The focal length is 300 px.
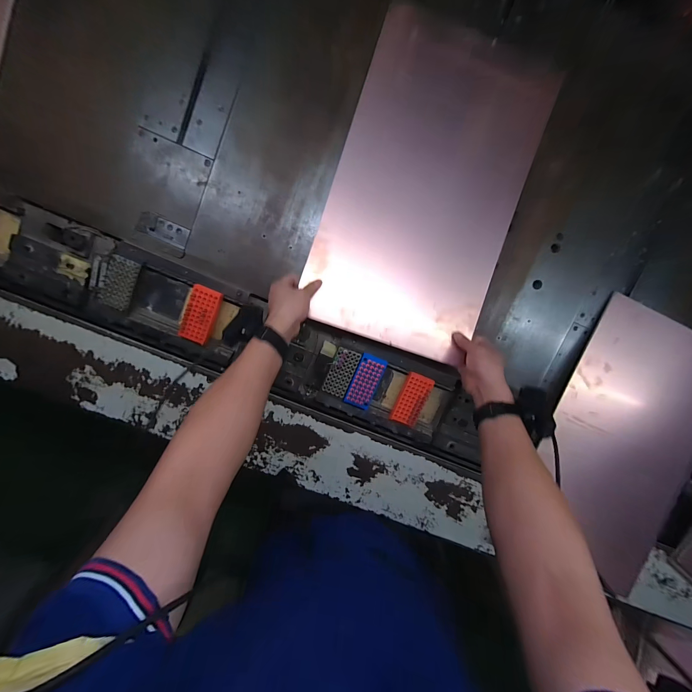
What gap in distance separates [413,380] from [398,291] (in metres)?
0.193

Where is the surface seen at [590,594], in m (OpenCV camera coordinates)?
(0.229, 0.232, 0.282)

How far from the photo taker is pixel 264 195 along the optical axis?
58.6 centimetres

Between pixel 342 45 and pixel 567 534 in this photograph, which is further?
pixel 342 45

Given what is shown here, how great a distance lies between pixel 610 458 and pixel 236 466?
91.6cm

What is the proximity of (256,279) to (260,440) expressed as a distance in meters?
0.326

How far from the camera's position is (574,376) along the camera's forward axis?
63.9cm

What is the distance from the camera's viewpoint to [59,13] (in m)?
0.567

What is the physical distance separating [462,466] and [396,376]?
0.776 feet

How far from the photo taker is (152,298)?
0.645 m

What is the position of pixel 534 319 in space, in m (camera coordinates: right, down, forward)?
(0.399, -0.057, 0.639)

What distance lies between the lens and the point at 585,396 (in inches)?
24.86

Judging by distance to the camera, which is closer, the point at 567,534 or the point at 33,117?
the point at 567,534

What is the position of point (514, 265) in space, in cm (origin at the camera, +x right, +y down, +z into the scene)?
(34.8, -16.5, 62.2)

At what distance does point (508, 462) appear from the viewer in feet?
1.284

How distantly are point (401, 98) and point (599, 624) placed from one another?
2.604ft

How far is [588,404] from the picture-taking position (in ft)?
2.063

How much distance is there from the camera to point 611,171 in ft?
1.951

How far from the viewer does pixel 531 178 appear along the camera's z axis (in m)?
0.586

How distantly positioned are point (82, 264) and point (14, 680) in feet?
2.140

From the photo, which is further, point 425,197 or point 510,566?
point 425,197
